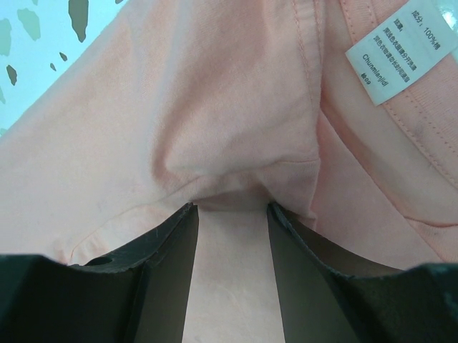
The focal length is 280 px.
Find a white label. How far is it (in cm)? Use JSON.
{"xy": [409, 43], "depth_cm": 10.8}
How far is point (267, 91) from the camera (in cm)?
12.8
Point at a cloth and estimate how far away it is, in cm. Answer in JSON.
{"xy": [231, 107], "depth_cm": 13.5}
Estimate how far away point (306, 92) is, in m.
0.124
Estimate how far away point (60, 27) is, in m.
0.159
